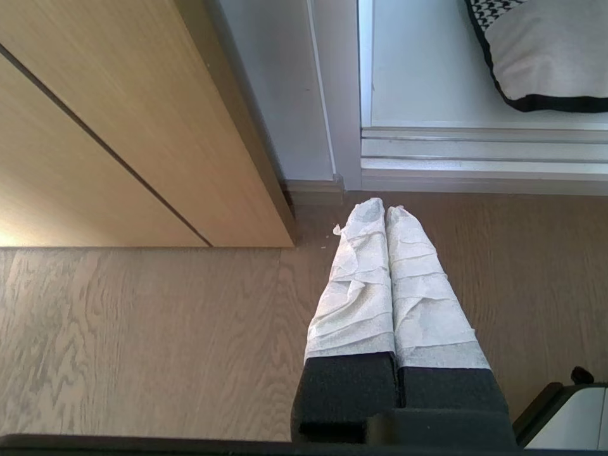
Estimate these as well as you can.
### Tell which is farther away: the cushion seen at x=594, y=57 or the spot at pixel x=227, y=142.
The cushion seen at x=594, y=57 is the farther one.

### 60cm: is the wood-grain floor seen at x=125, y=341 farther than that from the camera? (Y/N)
Y.

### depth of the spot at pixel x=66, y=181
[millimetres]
I'd say 571mm.

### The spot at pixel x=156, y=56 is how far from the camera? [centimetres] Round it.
35cm from the camera.

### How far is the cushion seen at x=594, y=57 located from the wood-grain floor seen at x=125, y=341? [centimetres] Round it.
Just about 95cm.

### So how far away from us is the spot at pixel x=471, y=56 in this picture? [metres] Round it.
The spot at pixel x=471, y=56 sits about 0.82m away.

